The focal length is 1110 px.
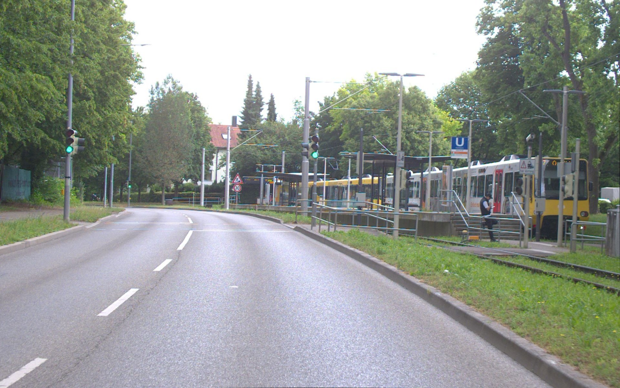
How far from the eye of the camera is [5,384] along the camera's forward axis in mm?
8133

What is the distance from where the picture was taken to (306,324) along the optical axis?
11.7 metres

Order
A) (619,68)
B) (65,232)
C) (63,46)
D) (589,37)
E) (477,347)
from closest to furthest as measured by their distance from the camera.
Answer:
(477,347)
(65,232)
(63,46)
(619,68)
(589,37)

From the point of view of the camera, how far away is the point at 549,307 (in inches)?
461

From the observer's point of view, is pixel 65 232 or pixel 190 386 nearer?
pixel 190 386

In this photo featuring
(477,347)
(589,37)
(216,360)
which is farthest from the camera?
(589,37)

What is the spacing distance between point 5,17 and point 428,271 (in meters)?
17.3

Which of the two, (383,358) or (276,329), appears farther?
(276,329)

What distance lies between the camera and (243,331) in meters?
11.1

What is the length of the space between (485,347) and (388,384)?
7.03ft

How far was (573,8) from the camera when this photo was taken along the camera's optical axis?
61.3 meters

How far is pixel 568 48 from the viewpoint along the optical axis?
6255 centimetres

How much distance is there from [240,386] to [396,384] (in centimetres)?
117

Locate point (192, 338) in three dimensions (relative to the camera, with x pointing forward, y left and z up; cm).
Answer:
(1071, 111, -143)

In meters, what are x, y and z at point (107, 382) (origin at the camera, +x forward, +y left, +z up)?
(8.22, 1.49, -1.42)

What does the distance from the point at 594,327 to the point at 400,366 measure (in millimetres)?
1982

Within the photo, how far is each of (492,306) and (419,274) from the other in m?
4.09

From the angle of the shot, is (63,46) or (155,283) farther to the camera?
(63,46)

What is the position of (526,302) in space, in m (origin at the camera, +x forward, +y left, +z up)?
(11.46, -2.26, -1.15)

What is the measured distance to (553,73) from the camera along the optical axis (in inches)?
2548

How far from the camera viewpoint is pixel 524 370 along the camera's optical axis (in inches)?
354

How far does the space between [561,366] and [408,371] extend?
1209mm

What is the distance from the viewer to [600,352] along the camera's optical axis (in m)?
8.74
